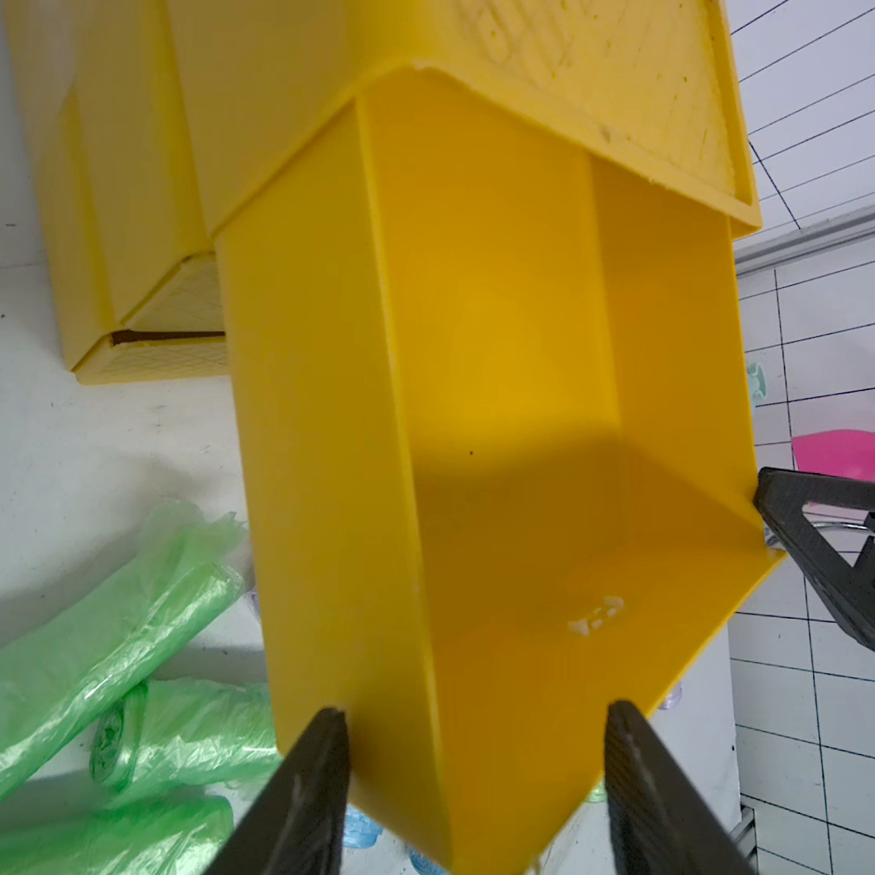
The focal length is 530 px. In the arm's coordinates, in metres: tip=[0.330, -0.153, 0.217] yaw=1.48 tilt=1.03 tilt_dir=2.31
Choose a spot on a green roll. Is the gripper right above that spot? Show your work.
Green roll: at (20, 702)
Going straight down, the gripper lands at: (138, 632)
Gap right in the picture ≈ -0.033 m
Gap up in the picture ≈ -0.017 m
Picture right, in the arm's axes = (cos(yaw), sin(yaw)) = (cos(1.48), sin(1.48)) = (0.091, 0.996)
Picture up, in the arm's axes = (-sin(yaw), cos(yaw)) = (-0.996, 0.091)
Move = gap right × picture right + gap up × picture up = -0.033 × (0.091, 0.996) + (-0.017) × (-0.996, 0.091) = (0.014, -0.034) m
New position = tip + move = (0.330, -0.153) + (0.014, -0.034) = (0.344, -0.187) m
Length of the move = √(0.014² + (-0.034)²) = 0.037 m
Lined up (within 0.02 m)? 0.037 ≥ 0.02, so no
